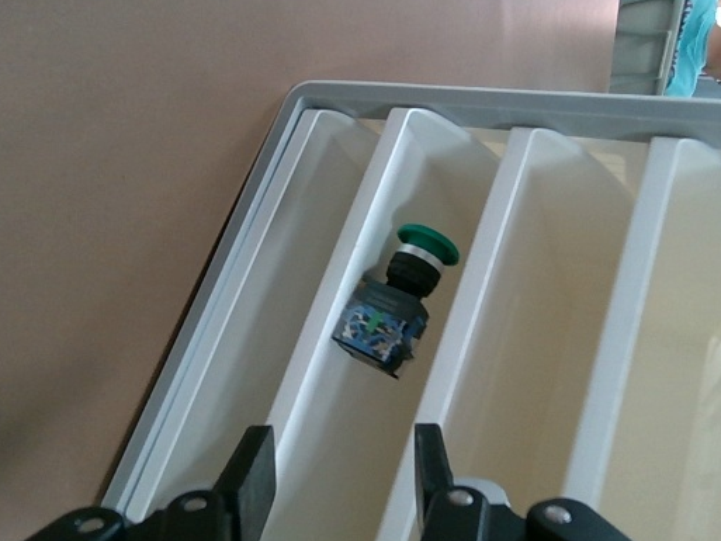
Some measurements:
Q1. Do you see a green-capped button anywhere? Answer yes or no.
A1. yes

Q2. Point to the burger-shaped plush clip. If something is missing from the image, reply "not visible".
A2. not visible

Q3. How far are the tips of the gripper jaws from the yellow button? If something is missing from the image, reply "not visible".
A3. not visible

